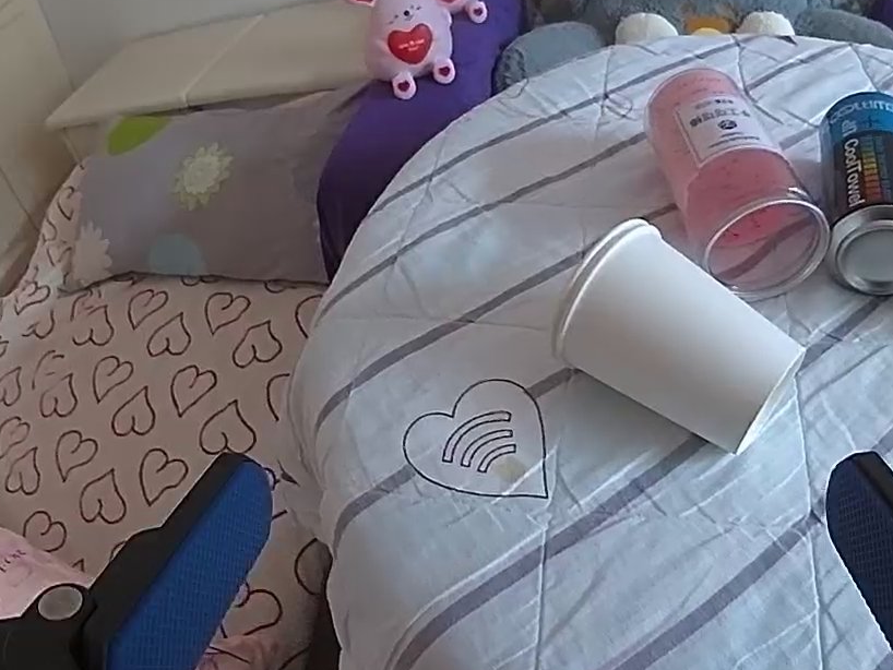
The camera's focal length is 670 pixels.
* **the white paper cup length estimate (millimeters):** 94
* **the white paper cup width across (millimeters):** 59
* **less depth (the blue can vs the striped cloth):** striped cloth
